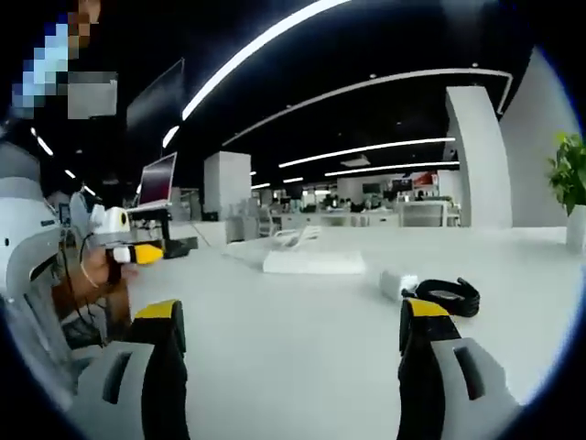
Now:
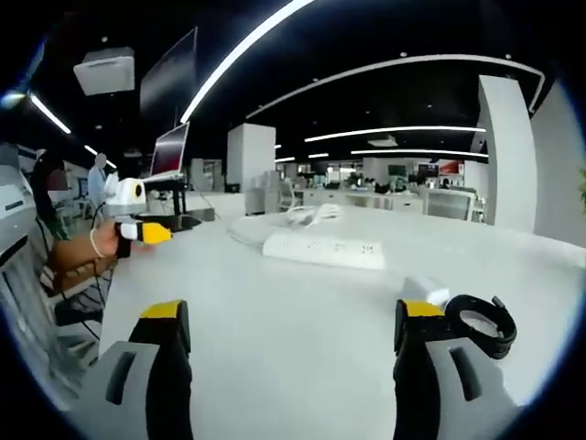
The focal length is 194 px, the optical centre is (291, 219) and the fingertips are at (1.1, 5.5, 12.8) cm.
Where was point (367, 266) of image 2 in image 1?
[350, 270]
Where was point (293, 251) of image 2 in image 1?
[284, 266]
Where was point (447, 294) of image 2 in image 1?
[416, 280]
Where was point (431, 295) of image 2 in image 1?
[403, 282]
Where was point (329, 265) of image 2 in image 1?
[316, 274]
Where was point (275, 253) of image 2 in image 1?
[268, 269]
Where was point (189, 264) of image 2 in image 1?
[184, 285]
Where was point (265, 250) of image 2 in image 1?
[259, 268]
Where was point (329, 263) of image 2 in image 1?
[316, 272]
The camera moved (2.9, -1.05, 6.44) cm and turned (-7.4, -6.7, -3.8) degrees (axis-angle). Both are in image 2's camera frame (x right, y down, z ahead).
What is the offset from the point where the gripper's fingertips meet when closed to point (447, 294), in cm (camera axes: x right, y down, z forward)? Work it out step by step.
Match in image 1: (416, 280)
Lens distortion: too large to triangulate
Estimated depth ≈ 13.5 cm
Right of the camera ≈ 15.4 cm
Down from the camera ≈ 7.4 cm
From the fingertips = (right, down, depth) - fingertips = (15.4, 7.4, 13.5) - (1.1, 5.5, 12.8) = (14.3, 1.9, 0.7) cm
Between the fingers? no
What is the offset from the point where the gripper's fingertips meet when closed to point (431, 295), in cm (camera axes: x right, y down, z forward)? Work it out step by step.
Match in image 1: (403, 282)
Lens distortion: too large to triangulate
Estimated depth ≈ 13.7 cm
Right of the camera ≈ 13.1 cm
Down from the camera ≈ 7.1 cm
From the fingertips = (right, down, depth) - fingertips = (13.1, 7.1, 13.7) - (1.1, 5.5, 12.8) = (12.0, 1.6, 0.9) cm
Between the fingers? no
